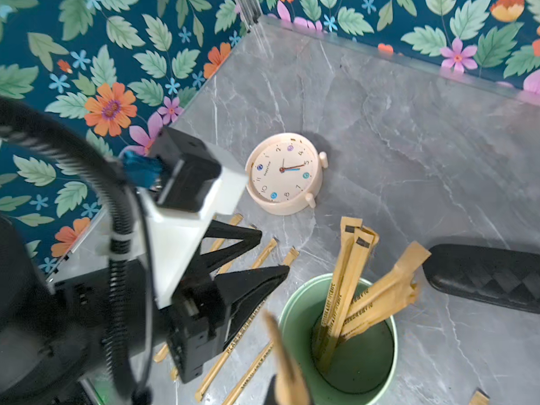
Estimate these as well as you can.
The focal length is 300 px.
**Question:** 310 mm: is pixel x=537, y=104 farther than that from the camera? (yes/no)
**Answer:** Yes

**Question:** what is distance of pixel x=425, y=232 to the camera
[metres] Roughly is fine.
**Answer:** 0.41 m

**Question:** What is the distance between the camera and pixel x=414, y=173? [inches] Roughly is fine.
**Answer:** 18 in

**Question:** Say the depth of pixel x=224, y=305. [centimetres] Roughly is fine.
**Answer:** 19 cm

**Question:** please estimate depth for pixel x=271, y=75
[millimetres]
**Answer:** 628 mm

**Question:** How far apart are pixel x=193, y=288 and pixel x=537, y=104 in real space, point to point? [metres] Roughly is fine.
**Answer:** 0.53 m

